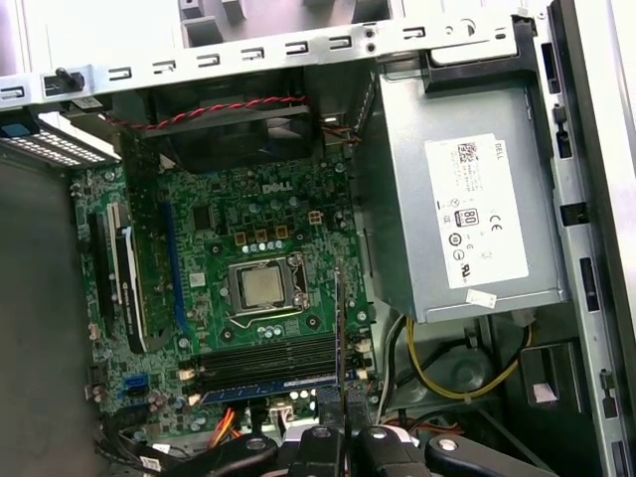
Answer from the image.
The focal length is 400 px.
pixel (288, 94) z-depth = 21 centimeters
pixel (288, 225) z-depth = 35 centimeters
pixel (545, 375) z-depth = 21 centimeters
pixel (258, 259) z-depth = 34 centimeters
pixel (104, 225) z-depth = 34 centimeters
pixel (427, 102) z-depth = 21 centimeters
